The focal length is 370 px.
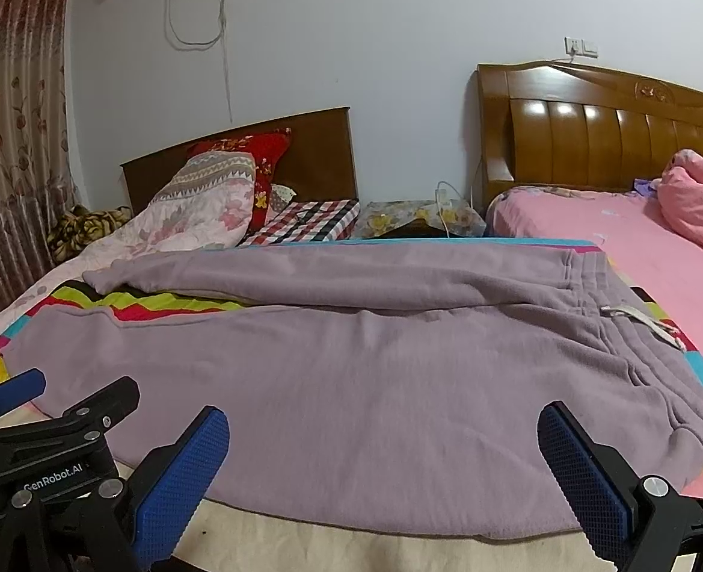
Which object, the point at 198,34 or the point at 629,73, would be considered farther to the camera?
the point at 198,34

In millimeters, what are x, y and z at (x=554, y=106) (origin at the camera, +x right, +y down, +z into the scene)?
(866, -806, 1317)

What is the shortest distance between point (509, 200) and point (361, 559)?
4.427 feet

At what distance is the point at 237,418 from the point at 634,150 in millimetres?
1823

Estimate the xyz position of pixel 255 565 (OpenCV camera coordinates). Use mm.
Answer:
(-57, 151, 158)

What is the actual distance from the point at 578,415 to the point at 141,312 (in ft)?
1.786

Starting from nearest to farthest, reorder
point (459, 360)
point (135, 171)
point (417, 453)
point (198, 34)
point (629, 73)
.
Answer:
point (417, 453)
point (459, 360)
point (629, 73)
point (198, 34)
point (135, 171)

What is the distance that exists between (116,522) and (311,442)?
0.667ft

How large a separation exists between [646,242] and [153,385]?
1109 mm

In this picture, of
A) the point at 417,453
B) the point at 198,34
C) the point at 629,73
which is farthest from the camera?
the point at 198,34

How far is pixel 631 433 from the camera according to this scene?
185 millimetres

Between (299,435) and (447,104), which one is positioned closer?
(299,435)

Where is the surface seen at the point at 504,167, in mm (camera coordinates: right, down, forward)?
(666, -532, 1489)

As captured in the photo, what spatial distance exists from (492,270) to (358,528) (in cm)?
38.9

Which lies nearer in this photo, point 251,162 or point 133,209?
point 251,162

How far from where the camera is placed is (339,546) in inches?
6.58

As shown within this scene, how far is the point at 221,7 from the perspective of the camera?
4.942ft

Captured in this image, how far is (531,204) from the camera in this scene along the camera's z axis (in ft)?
3.797

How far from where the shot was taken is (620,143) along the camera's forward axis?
1.259 m

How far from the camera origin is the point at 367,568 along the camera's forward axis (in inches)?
6.00

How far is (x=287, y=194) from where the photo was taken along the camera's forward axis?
1.777m

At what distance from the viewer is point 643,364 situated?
0.243m

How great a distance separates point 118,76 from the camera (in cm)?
174.0
